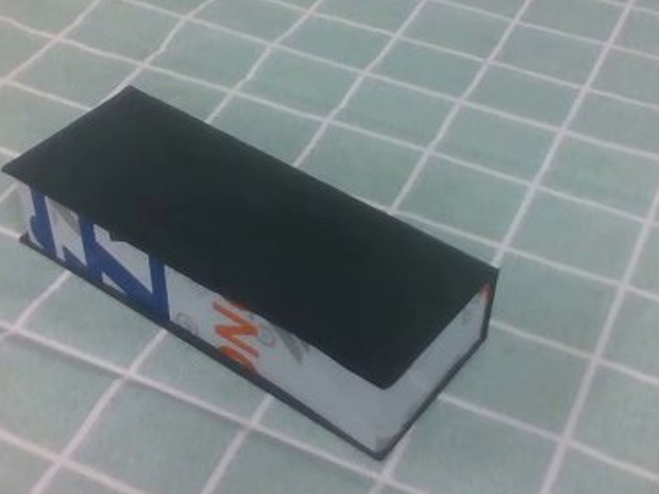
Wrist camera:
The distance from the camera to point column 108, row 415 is 35.3 cm.
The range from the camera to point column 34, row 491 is 33.2 cm.
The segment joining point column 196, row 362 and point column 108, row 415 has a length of 3.5 cm.
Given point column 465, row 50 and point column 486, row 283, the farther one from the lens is point column 465, row 50.
